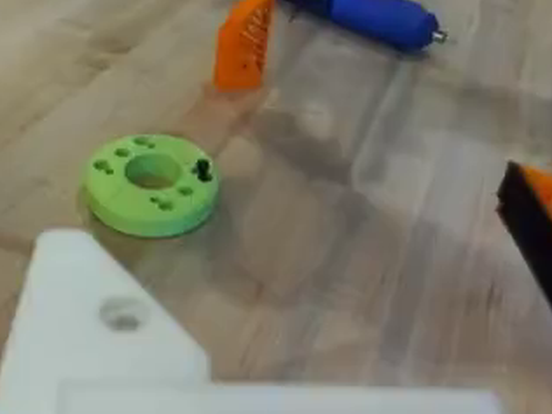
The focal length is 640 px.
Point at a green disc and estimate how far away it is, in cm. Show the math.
Pixel: (151, 179)
Edges: (84, 186), (217, 186)
Apparent size = 217 - 84 = 133 px
True size ~ 8.5 cm
Depth = focal length * true size / apparent size = 640 * 8.5 / 133 = 40.9 cm
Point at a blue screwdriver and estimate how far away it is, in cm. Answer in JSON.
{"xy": [383, 16], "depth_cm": 61.8}
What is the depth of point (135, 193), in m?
0.40
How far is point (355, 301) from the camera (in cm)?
37.1
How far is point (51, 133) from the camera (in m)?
0.48
